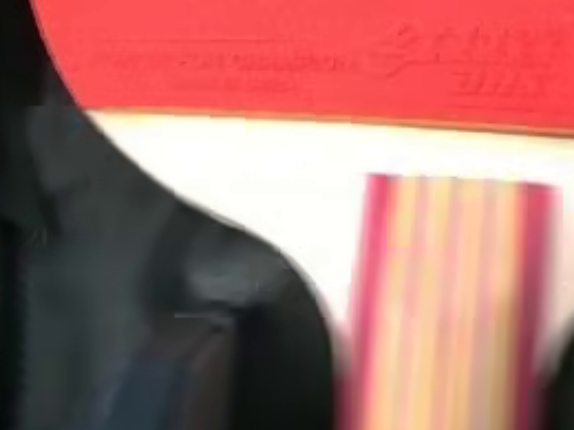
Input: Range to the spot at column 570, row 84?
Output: 13.0 centimeters
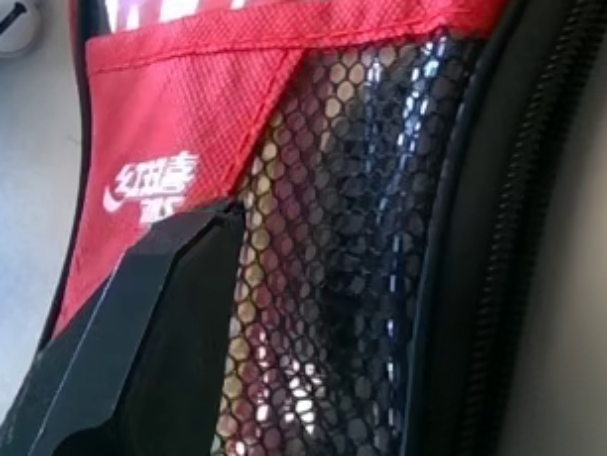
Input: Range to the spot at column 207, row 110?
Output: 16.8 centimeters
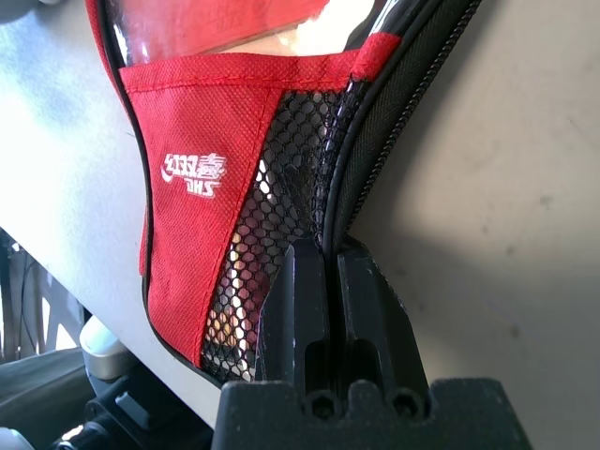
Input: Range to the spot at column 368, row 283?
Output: 8.9 centimeters
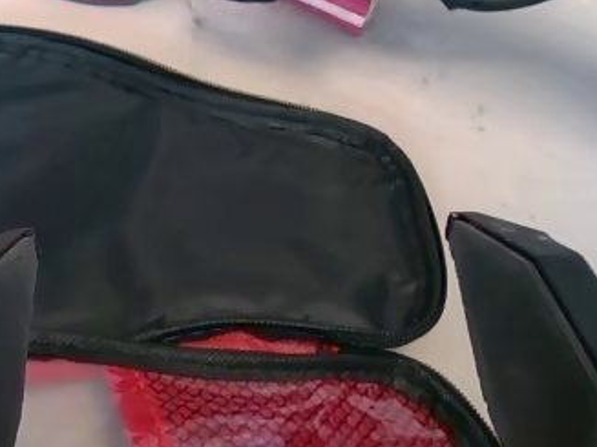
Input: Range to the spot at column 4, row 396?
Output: 9.7 centimeters
